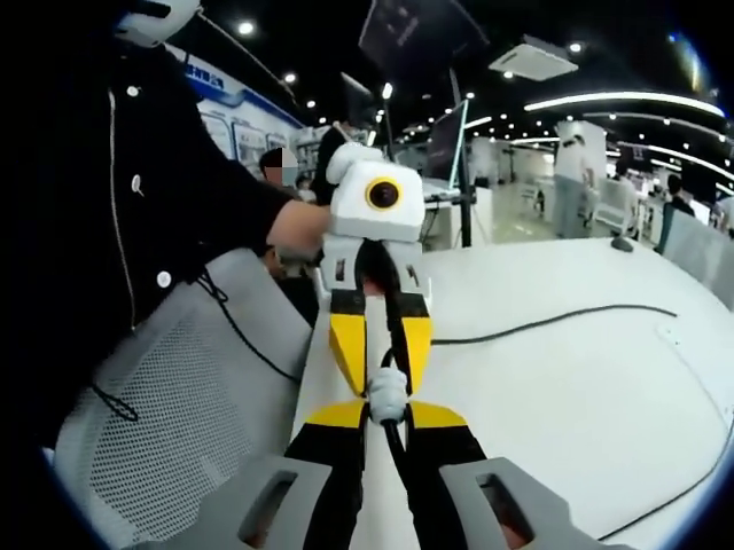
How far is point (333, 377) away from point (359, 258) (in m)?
0.160

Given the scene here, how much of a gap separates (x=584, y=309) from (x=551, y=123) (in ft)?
18.539

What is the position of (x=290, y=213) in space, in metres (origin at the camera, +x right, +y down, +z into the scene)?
(-0.119, -0.100, 0.317)

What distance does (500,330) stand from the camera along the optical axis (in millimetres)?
310

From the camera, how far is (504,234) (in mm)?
3006

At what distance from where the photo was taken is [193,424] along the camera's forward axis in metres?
0.135

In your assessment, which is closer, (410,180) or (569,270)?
(410,180)

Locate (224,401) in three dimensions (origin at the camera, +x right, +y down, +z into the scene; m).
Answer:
(-0.143, 0.111, 0.178)

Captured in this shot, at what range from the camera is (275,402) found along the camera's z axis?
9.26 inches

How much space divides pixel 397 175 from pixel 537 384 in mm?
261

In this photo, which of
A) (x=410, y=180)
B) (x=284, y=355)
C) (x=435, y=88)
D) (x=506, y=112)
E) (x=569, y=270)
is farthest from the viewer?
(x=506, y=112)

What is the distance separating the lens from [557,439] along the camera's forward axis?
14.7 cm

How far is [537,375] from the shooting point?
8.90 inches

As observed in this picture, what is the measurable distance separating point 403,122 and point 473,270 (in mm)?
5046

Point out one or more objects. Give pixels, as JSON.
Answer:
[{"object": "mesh chair", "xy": [171, 424]}]

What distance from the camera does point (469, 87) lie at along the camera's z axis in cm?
300.5

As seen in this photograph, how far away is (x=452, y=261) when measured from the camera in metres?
0.541

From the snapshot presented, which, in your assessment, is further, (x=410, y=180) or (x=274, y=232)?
(x=274, y=232)
